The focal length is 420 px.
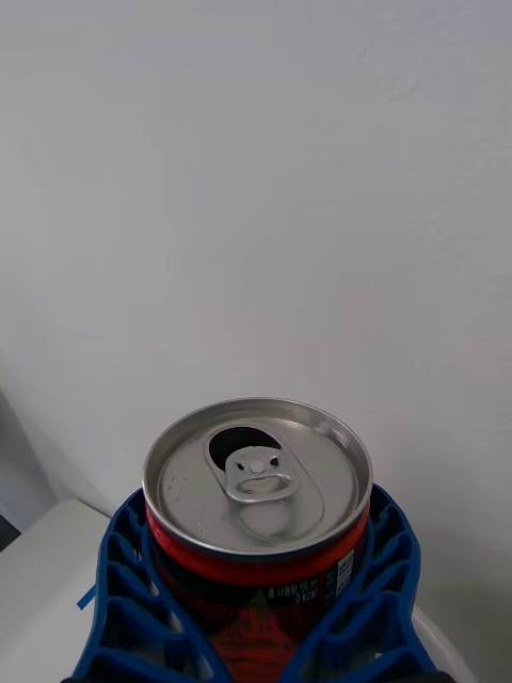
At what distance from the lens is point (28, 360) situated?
0.56 metres

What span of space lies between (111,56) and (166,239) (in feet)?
0.35

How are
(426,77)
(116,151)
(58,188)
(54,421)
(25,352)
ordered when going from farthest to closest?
1. (54,421)
2. (25,352)
3. (58,188)
4. (116,151)
5. (426,77)

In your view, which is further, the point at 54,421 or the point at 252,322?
the point at 54,421

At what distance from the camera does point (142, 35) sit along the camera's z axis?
221 mm

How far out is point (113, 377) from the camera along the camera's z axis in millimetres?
430

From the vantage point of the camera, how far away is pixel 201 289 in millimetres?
285

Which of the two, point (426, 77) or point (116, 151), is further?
point (116, 151)

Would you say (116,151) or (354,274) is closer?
(354,274)

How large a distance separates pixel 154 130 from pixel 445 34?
0.533ft

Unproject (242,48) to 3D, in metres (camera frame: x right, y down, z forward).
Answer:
(-0.006, -0.137, 0.192)

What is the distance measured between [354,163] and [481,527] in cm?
21.3

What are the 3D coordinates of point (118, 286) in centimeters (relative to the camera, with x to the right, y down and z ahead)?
(-11.2, -4.6, 34.5)

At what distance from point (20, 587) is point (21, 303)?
44.5 centimetres

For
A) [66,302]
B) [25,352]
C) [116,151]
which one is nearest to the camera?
[116,151]

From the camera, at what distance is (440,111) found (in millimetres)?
156

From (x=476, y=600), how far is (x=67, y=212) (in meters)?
0.41

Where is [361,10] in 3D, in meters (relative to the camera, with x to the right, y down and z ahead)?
(0.041, -0.128, 0.159)

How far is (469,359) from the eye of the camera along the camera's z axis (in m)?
0.19

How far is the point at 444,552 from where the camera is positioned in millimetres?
266

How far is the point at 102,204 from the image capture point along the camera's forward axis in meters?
0.31

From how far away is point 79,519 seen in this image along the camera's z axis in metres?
0.72

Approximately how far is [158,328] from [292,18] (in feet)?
0.74
